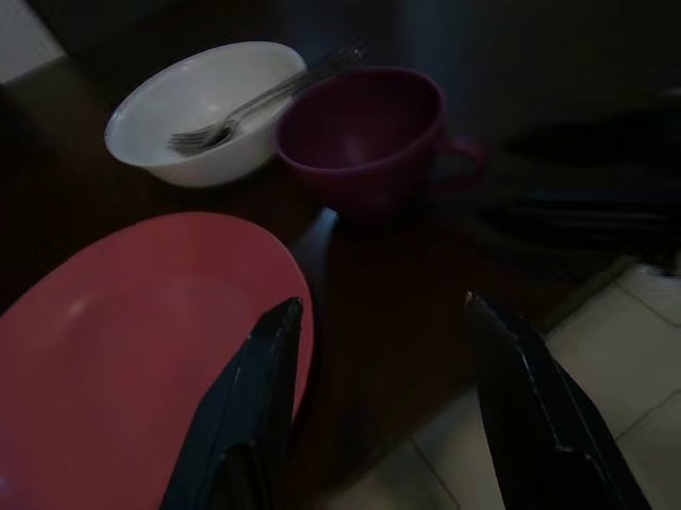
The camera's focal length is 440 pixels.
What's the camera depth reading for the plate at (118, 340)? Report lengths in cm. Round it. 26cm
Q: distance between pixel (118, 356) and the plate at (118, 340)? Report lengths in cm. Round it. 1cm
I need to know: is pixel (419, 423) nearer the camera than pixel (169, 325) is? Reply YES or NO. YES
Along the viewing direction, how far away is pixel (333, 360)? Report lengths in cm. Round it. 23cm
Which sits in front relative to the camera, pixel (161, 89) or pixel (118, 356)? pixel (118, 356)
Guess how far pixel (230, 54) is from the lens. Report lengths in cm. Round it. 38cm
